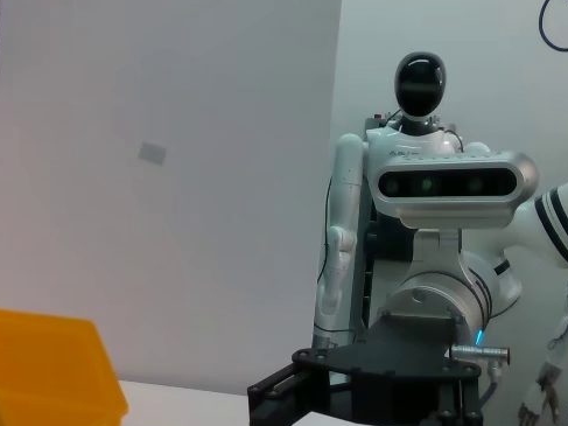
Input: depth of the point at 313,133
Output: The depth is 80 cm.
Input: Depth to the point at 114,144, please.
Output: Looks like 81 cm.
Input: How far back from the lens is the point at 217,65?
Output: Around 80 cm.
